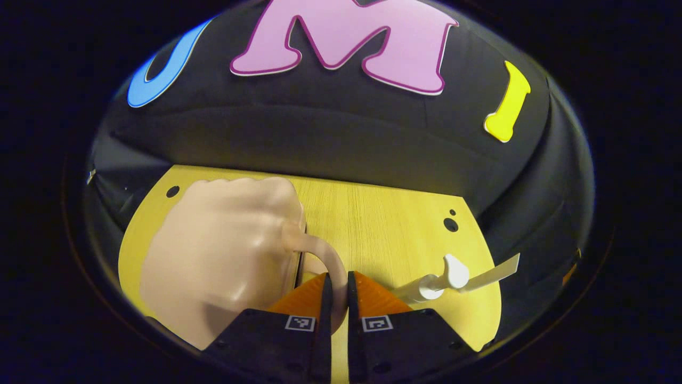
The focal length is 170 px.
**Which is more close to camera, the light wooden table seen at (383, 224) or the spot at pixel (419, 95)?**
spot at pixel (419, 95)

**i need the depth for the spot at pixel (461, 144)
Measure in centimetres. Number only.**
35.8

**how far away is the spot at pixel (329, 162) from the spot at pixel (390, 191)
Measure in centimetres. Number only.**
20.6

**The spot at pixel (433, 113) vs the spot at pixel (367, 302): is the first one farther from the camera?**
Yes.

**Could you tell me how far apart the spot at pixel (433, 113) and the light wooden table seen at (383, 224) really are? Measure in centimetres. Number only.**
31.9

